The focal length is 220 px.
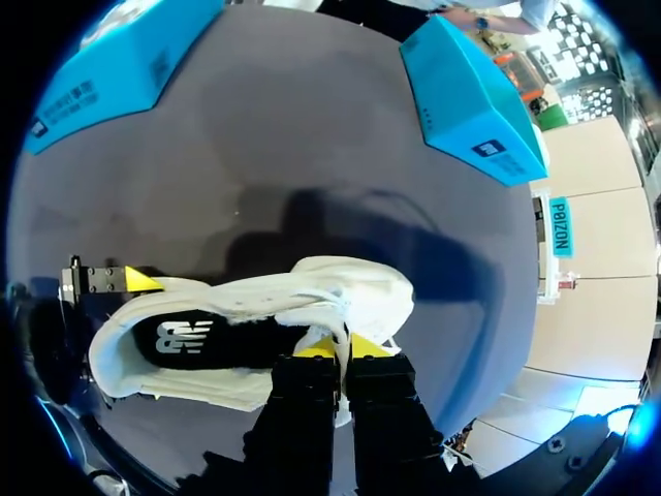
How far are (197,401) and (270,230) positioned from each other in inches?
8.43

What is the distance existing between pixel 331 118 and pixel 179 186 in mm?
200

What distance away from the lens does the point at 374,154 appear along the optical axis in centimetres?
26.8

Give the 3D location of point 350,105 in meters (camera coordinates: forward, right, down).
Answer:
(0.256, 0.008, -0.209)

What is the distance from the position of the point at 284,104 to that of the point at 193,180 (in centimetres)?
14.2

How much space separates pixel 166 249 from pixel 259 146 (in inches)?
5.77

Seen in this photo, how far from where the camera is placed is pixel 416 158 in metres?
0.30

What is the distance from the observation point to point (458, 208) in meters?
0.34

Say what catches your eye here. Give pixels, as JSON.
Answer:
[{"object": "tongue", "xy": [325, 315]}]

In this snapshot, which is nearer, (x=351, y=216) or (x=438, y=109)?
(x=351, y=216)

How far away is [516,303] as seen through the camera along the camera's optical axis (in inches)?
18.43

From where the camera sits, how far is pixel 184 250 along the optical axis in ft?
0.56

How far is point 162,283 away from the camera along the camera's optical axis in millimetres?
144

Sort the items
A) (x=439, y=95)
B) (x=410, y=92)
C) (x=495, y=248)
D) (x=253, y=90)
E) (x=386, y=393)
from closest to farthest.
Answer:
(x=386, y=393) < (x=253, y=90) < (x=439, y=95) < (x=410, y=92) < (x=495, y=248)

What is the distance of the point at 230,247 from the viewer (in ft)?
0.63

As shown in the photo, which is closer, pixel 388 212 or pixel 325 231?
pixel 325 231

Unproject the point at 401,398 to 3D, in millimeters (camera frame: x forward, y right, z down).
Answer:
(66, 21, 53)

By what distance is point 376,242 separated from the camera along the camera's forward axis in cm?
26.2
